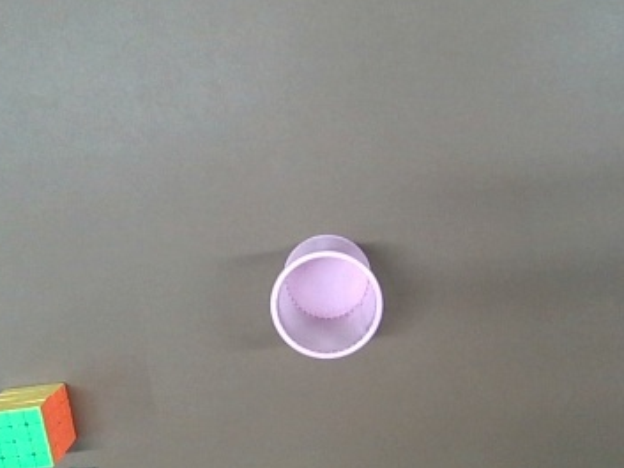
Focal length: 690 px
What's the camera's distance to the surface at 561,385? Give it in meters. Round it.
0.66 m from the camera.
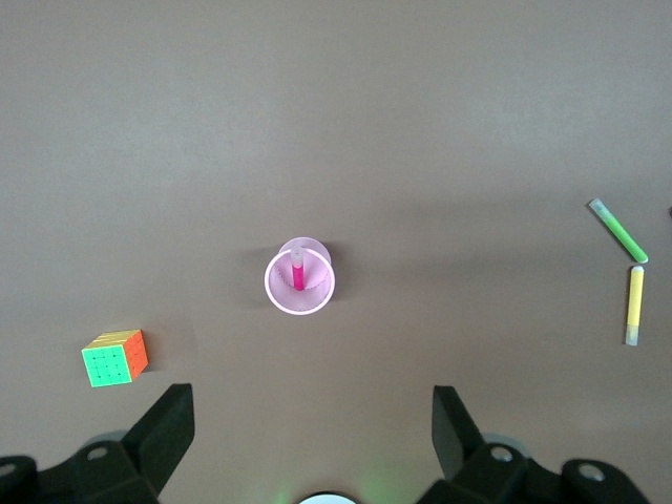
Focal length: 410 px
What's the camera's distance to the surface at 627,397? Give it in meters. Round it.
0.69 m from the camera.
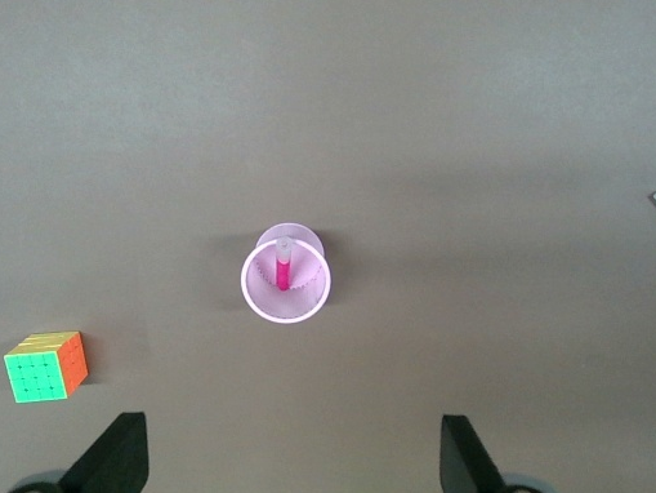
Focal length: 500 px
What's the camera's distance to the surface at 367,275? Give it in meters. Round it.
0.61 m from the camera.
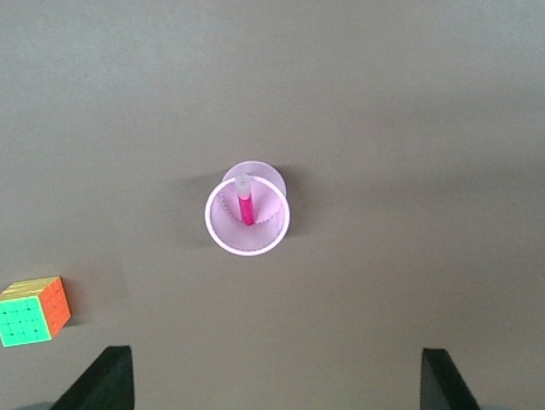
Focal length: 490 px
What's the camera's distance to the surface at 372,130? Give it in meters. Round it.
0.60 m from the camera.
